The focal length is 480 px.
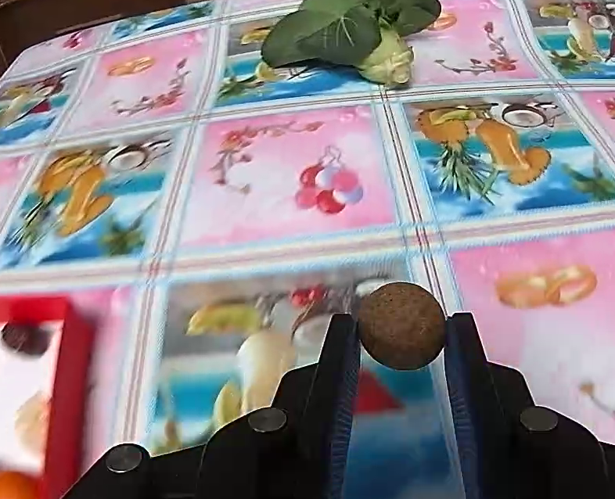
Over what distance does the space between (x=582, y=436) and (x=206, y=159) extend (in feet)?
0.96

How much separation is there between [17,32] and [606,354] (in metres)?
1.51

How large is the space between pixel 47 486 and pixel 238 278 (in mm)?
141

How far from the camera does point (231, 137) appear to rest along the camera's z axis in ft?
1.09

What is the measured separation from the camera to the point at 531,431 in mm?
73

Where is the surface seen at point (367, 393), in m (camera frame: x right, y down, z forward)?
(0.023, 0.061, 0.196)

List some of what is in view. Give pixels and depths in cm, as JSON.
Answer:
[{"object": "green leafy vegetable", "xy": [357, 27], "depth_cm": 33.1}, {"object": "patterned cloth", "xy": [552, 219], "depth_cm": 24.2}, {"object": "round brown fruit", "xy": [400, 324], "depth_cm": 11.5}]

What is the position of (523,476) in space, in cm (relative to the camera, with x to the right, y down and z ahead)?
(3.4, 4.0, 6.9)

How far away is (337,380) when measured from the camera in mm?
100

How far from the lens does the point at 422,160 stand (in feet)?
0.95

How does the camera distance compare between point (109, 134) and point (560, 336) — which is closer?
point (560, 336)

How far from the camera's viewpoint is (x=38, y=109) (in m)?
0.41

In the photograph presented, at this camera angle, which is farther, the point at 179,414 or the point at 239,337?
the point at 239,337

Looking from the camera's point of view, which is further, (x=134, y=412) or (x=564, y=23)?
(x=564, y=23)

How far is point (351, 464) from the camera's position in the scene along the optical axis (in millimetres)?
176

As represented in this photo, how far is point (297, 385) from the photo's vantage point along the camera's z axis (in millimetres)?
104

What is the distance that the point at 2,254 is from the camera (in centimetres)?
28.7

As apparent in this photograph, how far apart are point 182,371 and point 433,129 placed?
0.22 meters
